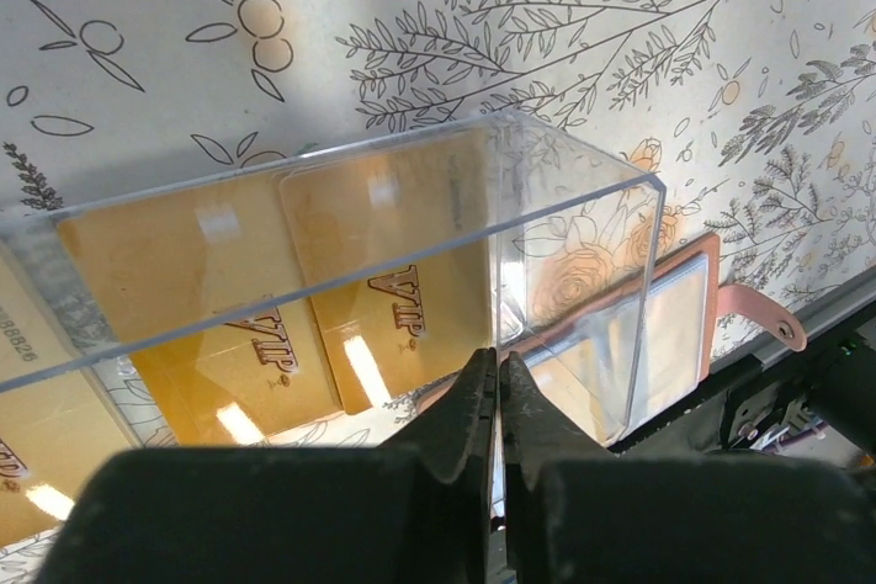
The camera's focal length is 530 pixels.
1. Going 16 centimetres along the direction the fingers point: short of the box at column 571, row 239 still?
no
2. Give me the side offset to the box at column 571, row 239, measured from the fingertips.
28 millimetres to the right
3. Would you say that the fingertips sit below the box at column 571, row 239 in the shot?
yes
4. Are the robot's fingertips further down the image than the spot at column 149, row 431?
no
